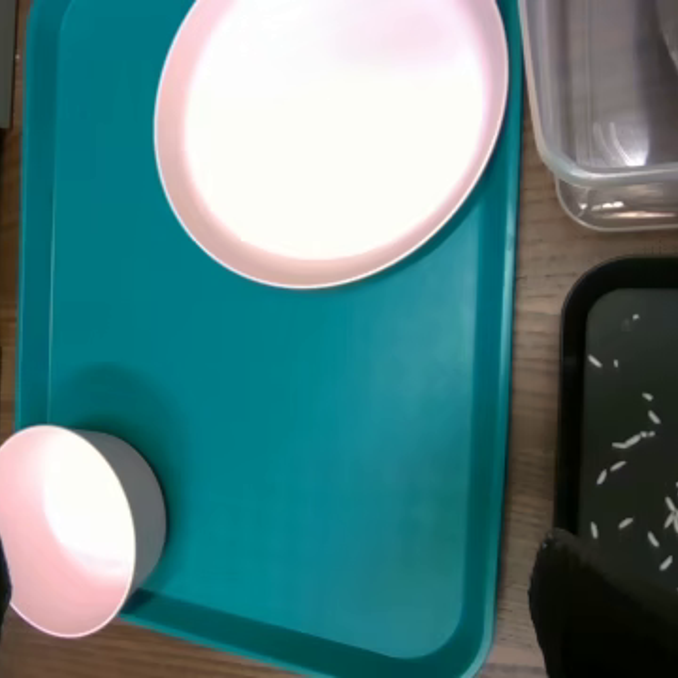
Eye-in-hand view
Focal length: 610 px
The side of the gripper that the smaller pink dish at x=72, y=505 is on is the left.
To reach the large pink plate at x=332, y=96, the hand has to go right.
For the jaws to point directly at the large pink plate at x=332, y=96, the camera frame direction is up.
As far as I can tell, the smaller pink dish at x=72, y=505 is 38.9 cm from the camera.
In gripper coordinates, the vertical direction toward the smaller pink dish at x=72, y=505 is down.
